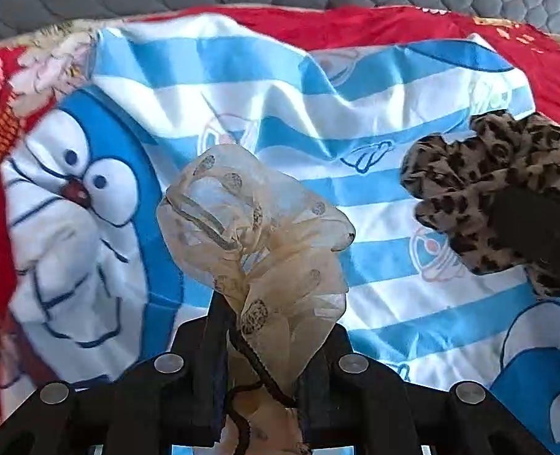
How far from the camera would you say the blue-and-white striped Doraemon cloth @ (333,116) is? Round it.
about 18 centimetres
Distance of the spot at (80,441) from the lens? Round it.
about 6 centimetres
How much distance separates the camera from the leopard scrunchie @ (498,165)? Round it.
about 11 centimetres
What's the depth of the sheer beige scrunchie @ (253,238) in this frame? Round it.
about 10 centimetres
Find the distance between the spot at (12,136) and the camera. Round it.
about 20 centimetres
